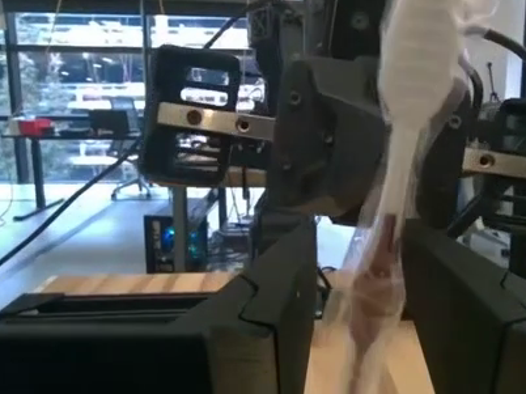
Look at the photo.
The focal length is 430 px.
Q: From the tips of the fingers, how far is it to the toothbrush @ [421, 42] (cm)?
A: The gap is 5.2 cm.
